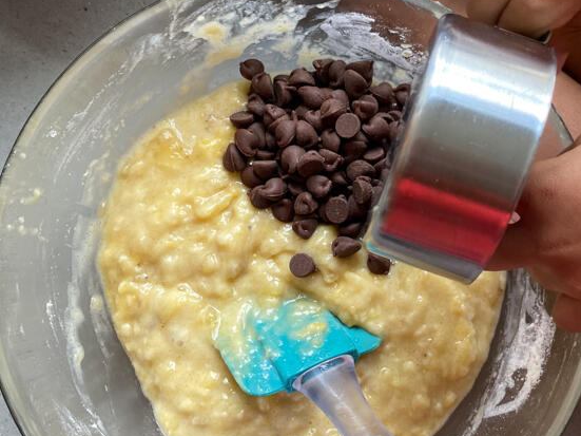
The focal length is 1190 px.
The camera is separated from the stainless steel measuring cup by 39.0 cm.
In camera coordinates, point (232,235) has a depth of 51.4 cm.
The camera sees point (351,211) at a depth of 51.1 cm.
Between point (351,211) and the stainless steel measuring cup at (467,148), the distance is 12.9 cm.
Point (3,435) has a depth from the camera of 56.4 cm.
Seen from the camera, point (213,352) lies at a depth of 51.8 cm.
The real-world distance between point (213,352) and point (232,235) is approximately 5.1 cm.
